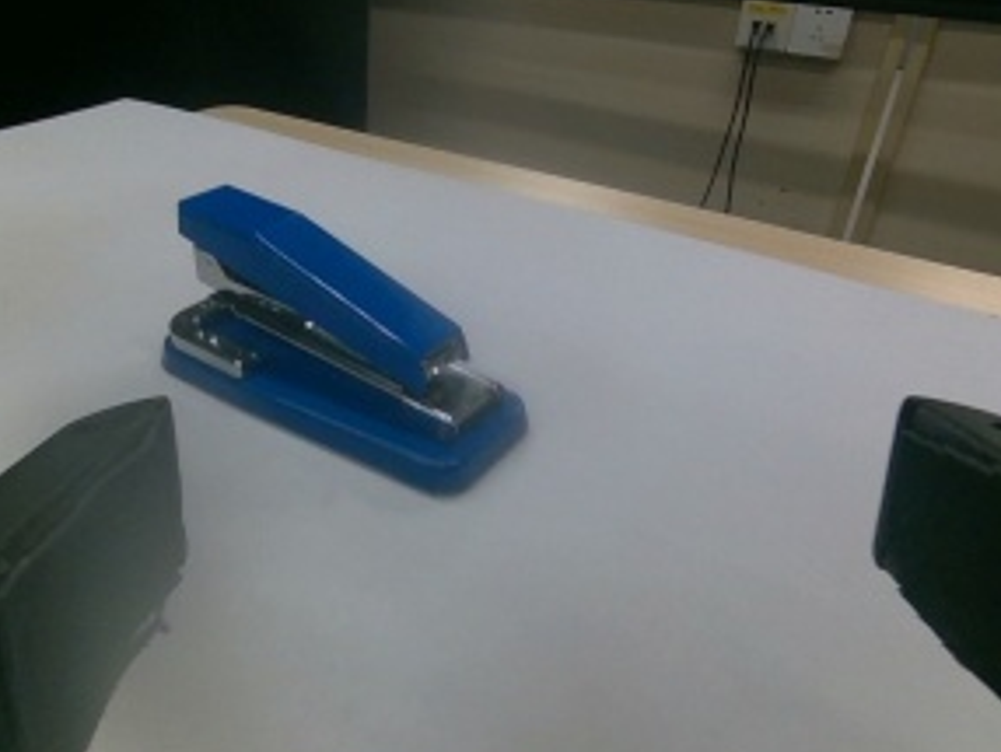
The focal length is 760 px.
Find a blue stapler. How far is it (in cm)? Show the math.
Location: (313, 341)
Opposite edges: (294, 433), (377, 267)
Size in pixels = sqrt((377 - 294)^2 + (433 - 267)^2) = 186 px
True size ≈ 6.0 cm
Distance from the camera = focal length * true size / size in pixels = 760 * 6.0 / 186 = 24.5 cm
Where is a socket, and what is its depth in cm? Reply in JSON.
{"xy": [764, 12], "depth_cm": 125.0}
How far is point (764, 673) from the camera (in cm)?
17.6
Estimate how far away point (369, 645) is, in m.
0.18
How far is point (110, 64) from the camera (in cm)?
94.0
